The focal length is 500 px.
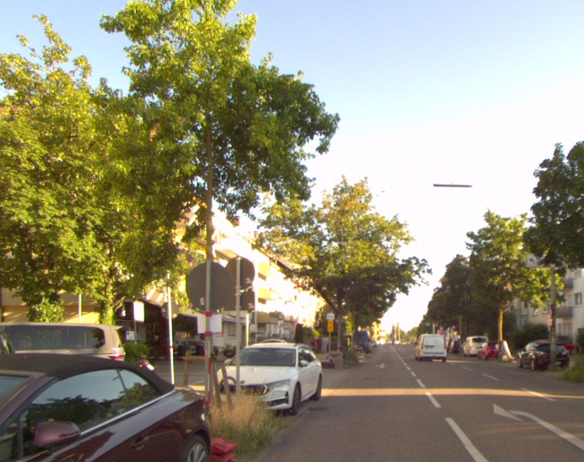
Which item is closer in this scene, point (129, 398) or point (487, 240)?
point (129, 398)

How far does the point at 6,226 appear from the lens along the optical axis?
16.0m

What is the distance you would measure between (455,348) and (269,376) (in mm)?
45950

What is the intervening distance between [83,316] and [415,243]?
19.1 meters

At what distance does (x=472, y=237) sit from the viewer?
32.7 m

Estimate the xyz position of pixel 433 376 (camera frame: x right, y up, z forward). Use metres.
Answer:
(5.77, -5.80, 19.04)

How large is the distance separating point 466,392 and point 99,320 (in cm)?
2006

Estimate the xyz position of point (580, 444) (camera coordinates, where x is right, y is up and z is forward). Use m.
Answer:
(4.36, -3.12, 6.47)

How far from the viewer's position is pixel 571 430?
7.51 meters

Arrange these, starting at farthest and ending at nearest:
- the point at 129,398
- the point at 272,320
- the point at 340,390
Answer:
the point at 272,320
the point at 340,390
the point at 129,398

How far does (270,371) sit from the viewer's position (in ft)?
33.5

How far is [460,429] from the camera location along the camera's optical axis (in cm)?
799

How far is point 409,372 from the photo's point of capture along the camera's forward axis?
2185cm

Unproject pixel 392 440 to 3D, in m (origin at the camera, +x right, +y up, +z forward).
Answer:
(1.62, -3.32, 7.43)

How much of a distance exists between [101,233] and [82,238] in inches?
64.7

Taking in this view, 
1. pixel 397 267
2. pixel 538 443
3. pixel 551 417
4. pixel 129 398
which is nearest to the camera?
pixel 129 398

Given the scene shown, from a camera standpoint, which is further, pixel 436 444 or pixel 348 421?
pixel 348 421

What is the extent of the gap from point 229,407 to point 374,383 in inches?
355

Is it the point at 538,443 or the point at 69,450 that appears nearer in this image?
the point at 69,450

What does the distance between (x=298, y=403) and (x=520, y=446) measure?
486 centimetres

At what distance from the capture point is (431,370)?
22.5 meters

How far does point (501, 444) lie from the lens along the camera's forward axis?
6.76m

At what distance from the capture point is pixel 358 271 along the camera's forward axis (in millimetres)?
35367
